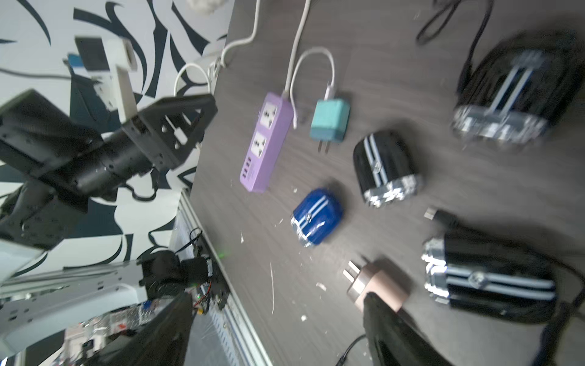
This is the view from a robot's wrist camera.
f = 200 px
Operator: how far between pixel (401,237) and pixel (253,230)
Report lengths in centimetres. Digits only.
Robot: 27.2
Operator: i need the depth for pixel (477,331)
Report lengths in centimetres. Digits only.
Robot: 17.0
Operator: Which is the far one, pixel (401,237) or pixel (214,85)?
Robot: pixel (214,85)
Operator: With pixel (356,30) as zero, what's the depth of pixel (253,230) (centimetres)? Digits only.
Robot: 14.8
Operator: Need the closer of pixel (330,61) and pixel (434,225) to the camera.
Robot: pixel (434,225)
